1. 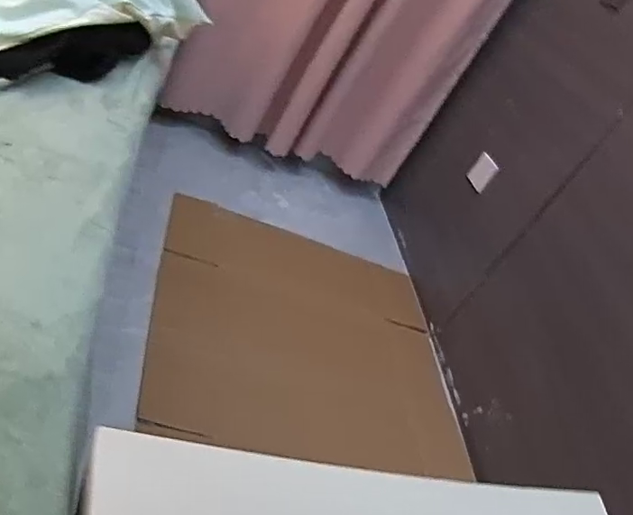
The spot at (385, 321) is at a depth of one hundred thirty-two centimetres.
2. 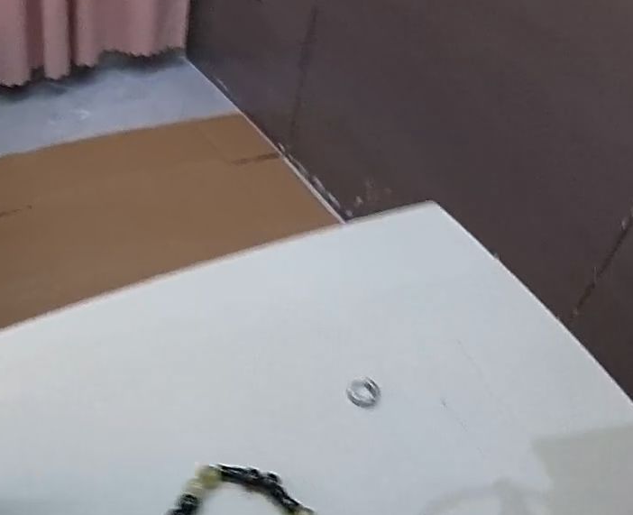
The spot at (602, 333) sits sixty-four centimetres from the camera.
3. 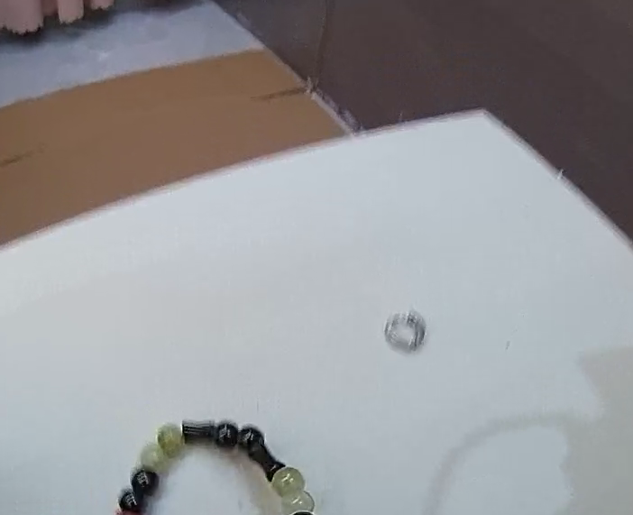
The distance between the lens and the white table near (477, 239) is twenty-two centimetres.
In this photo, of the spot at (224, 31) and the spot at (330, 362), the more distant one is the spot at (224, 31).
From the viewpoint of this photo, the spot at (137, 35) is one hundred thirty-five centimetres away.
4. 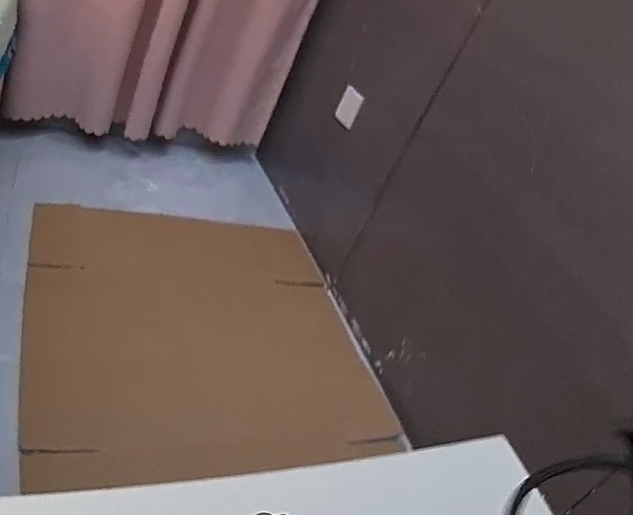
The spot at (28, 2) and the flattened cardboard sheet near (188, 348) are one hundred centimetres apart.
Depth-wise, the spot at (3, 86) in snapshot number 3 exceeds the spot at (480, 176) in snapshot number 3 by eighty-nine centimetres.
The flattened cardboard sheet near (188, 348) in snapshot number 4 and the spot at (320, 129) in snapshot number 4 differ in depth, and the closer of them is the flattened cardboard sheet near (188, 348) in snapshot number 4.
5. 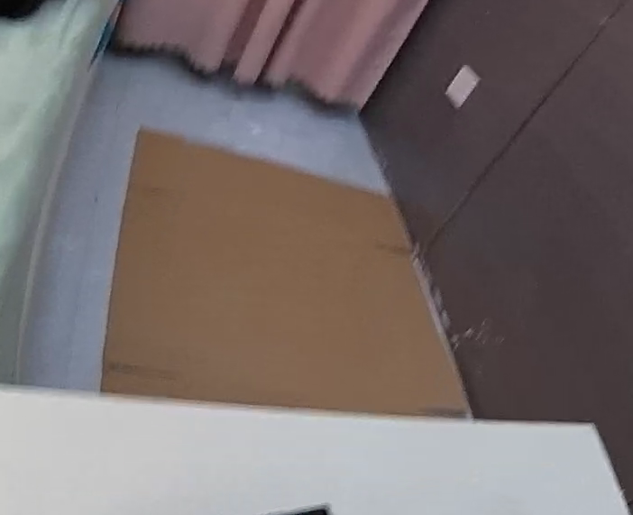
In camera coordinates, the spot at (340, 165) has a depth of one hundred fifty-one centimetres.
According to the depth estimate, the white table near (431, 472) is thirty-one centimetres from the camera.
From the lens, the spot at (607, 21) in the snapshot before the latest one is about seventy-four centimetres away.
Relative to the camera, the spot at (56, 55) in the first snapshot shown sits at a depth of fifty-six centimetres.
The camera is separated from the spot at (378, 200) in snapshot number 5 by one hundred forty-six centimetres.
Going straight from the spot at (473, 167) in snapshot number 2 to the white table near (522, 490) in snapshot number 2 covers sixty-four centimetres.
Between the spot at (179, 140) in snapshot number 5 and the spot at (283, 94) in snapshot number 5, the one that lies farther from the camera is the spot at (283, 94) in snapshot number 5.
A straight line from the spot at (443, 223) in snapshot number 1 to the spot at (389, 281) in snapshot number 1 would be twenty-two centimetres long.
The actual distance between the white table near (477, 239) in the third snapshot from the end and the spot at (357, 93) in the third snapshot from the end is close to eighty-seven centimetres.
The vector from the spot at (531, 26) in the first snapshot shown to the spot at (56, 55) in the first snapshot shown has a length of one hundred thirty centimetres.
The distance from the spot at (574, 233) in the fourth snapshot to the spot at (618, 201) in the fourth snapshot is nine centimetres.
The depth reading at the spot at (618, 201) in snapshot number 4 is seventy centimetres.
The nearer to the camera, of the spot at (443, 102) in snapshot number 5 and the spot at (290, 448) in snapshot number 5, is the spot at (290, 448) in snapshot number 5.
